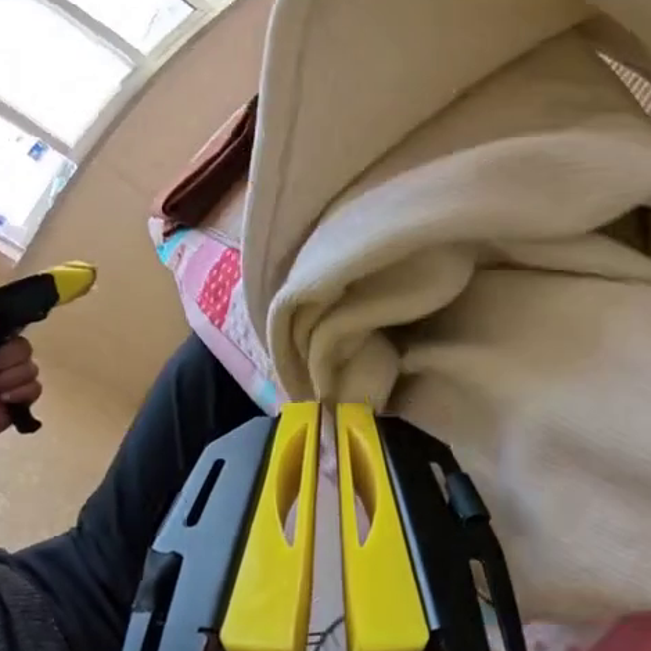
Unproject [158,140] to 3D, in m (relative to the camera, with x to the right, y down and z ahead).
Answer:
(-0.863, -1.024, 1.889)

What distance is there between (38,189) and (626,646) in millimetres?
2679

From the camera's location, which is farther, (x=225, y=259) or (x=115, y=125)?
(x=115, y=125)

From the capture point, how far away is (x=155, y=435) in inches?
24.61

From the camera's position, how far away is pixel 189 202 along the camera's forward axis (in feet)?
3.118

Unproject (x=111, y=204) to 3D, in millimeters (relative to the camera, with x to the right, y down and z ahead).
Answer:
(-1143, -710, 1919)

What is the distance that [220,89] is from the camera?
1884mm

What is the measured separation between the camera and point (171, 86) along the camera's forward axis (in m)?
1.807

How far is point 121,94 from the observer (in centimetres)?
175.7

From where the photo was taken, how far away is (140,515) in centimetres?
54.7

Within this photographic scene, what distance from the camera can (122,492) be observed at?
0.579 meters

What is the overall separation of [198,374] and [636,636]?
2.194 ft

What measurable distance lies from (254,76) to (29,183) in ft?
4.472

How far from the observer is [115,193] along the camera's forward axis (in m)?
1.909

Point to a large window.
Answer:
(15,14)

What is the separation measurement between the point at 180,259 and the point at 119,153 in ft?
4.506
